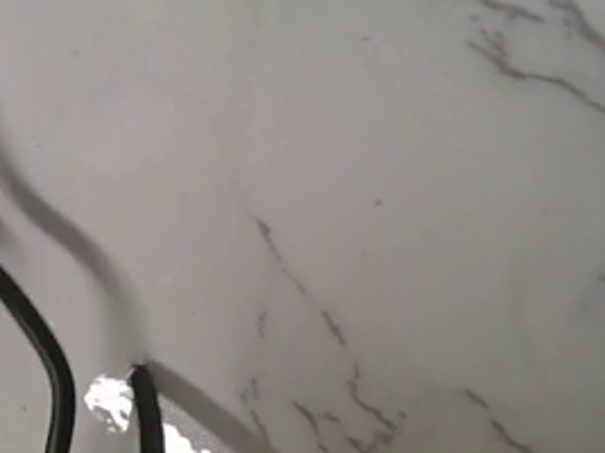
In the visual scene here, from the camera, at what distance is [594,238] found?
8.4 centimetres

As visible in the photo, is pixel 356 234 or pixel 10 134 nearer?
pixel 356 234

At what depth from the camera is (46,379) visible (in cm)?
10.7

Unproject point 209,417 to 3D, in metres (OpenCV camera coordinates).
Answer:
(-0.010, 0.021, 0.098)

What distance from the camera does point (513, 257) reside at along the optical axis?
0.282ft

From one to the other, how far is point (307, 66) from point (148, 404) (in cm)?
4.1

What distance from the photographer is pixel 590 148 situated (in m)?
0.084

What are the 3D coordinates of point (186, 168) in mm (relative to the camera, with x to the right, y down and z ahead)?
(-13, -7, 101)

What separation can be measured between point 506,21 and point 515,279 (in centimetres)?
2.4

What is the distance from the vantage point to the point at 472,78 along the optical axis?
89 millimetres

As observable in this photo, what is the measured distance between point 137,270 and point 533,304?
0.044 m

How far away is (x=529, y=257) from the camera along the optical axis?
0.281ft

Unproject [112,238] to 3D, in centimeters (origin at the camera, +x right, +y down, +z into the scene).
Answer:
(-2.3, 0.1, 10.5)

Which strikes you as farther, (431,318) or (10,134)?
(10,134)

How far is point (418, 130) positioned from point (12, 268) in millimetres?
54

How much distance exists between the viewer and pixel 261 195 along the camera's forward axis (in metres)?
0.097

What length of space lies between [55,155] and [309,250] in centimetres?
3.7

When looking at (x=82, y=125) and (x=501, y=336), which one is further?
(x=82, y=125)

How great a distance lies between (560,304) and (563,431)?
11 millimetres

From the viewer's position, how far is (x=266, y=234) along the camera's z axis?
0.097 m

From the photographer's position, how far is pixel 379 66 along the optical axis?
0.305 feet
